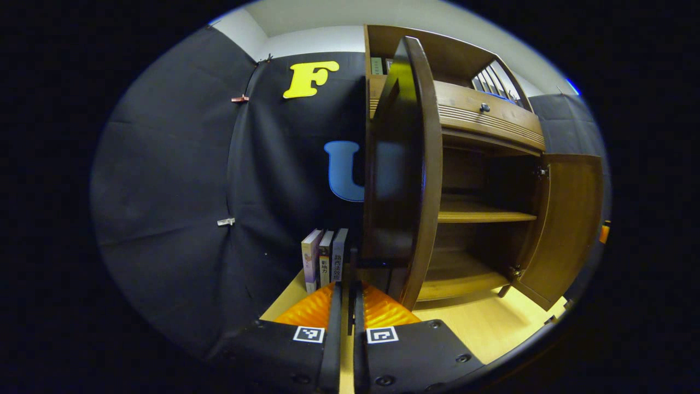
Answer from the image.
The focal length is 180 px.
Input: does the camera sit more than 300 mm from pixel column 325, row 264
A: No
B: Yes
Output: B
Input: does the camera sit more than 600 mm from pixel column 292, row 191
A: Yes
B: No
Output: A
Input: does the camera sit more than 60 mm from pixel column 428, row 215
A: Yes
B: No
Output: A
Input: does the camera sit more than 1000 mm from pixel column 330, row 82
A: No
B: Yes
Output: A
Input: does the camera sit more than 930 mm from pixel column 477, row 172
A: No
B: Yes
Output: A
